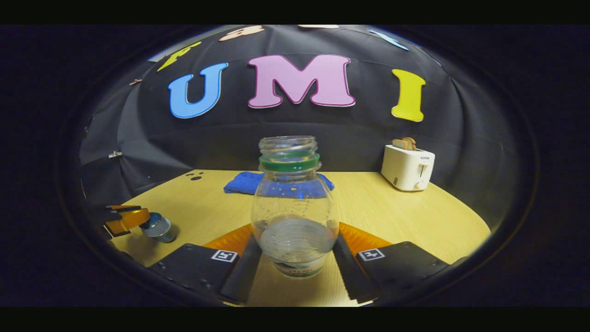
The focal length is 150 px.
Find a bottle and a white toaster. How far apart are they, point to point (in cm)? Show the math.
Bottle: at (293, 211), depth ~ 8.6 cm
White toaster: at (406, 168), depth ~ 35.3 cm
Offset in the image plane ~ 34.0 cm
Depth offset = 35.3 - 8.6 = 26.7 cm
Distance = sqrt(offset in the image plane**2 + depth offset**2) = sqrt(34.0**2 + 26.7**2) = 43.2 cm
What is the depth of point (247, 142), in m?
0.547
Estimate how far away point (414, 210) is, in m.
0.277
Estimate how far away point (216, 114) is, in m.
0.489
